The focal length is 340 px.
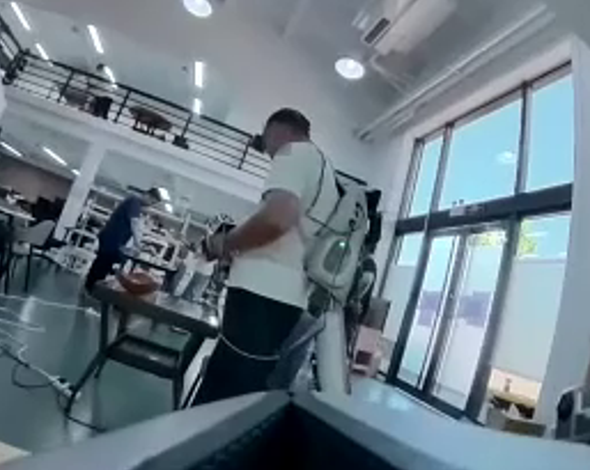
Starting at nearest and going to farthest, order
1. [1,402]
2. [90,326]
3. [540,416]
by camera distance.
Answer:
[1,402], [540,416], [90,326]

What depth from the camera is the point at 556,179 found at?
329.1 cm

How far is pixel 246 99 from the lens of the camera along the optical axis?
247.94 inches

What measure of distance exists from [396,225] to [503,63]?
3140 millimetres

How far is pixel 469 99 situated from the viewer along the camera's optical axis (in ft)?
15.39

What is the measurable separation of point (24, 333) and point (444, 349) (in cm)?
440.5

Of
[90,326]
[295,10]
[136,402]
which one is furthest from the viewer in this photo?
[295,10]

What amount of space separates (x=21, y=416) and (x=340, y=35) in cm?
668.2

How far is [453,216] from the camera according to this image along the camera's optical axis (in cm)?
471.9

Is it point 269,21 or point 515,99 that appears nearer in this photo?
point 515,99

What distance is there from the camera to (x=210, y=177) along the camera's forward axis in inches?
231.43

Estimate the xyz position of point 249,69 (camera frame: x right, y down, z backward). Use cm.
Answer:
(-87.7, -319.2, -624.4)

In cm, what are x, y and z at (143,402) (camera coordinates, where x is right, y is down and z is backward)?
(-87.4, 98.3, -181.7)

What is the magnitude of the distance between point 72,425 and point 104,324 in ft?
1.60

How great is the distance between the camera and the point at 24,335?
1.98 meters

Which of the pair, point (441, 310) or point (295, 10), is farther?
point (295, 10)

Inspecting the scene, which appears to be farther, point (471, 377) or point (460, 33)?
point (460, 33)

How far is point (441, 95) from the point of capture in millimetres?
5179

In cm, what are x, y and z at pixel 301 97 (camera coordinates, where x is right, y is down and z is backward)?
(14.3, -269.4, -647.9)

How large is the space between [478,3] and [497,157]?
2.25 metres

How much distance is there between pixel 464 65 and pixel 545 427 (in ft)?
14.83

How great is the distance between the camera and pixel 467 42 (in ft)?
15.21

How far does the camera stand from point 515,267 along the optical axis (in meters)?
3.56
